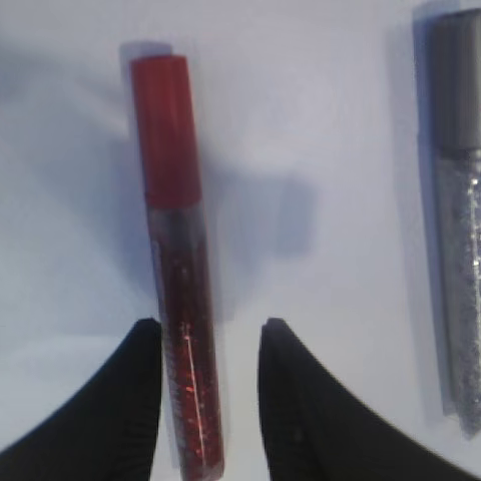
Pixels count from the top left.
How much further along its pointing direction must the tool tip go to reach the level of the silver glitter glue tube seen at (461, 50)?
1.6 cm

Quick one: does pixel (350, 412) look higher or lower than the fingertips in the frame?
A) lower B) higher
A)

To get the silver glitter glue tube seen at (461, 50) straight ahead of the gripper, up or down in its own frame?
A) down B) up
B)

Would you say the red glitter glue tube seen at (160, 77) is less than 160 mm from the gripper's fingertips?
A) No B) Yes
B)

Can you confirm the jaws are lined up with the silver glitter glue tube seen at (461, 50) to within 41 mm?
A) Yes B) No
B)

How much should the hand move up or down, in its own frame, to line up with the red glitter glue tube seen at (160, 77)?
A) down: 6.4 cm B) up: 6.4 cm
B)

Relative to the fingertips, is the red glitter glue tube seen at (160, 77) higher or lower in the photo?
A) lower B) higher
B)

